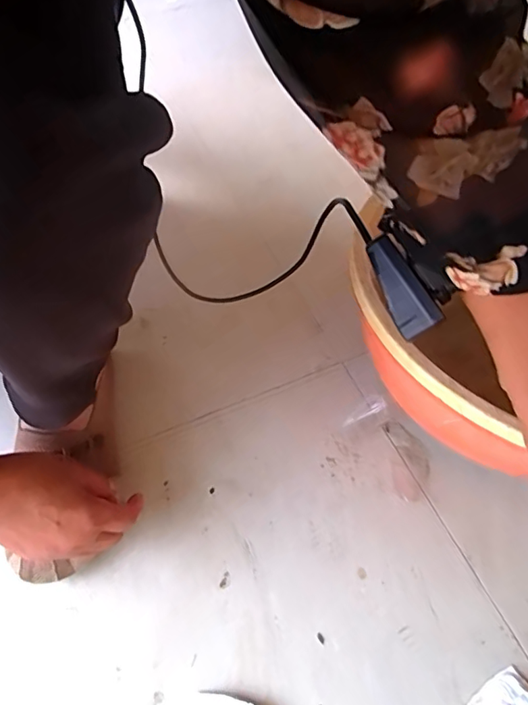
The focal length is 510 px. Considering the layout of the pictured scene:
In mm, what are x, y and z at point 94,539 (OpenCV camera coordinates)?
(-132, 145, 388)

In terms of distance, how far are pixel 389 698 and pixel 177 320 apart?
42.2 cm

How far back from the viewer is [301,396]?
557 mm

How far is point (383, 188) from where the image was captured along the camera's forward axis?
0.277m

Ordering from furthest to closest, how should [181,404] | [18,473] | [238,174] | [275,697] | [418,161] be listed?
[238,174]
[181,404]
[275,697]
[18,473]
[418,161]

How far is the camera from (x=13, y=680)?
1.328 ft

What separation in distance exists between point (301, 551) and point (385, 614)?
0.088 m

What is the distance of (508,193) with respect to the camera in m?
0.293

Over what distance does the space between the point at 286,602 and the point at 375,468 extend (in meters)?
0.158

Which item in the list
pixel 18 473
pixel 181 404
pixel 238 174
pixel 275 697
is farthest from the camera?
pixel 238 174

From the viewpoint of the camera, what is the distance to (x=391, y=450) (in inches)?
21.00

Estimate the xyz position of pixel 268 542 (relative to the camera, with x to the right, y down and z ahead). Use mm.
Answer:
(4, 178, 474)

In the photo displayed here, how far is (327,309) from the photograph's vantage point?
62.1 cm

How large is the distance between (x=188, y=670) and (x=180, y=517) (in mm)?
128

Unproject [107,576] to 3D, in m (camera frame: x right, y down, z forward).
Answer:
(-0.140, 0.200, 0.445)

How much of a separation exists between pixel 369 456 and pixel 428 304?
0.234 meters

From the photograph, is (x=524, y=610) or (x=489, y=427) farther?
(x=524, y=610)

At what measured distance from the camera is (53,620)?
42.6 centimetres

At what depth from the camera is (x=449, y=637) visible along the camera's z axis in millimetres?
443

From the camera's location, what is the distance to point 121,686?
0.403 metres

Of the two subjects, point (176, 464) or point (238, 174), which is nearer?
point (176, 464)

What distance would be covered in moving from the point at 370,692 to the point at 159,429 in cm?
30.2
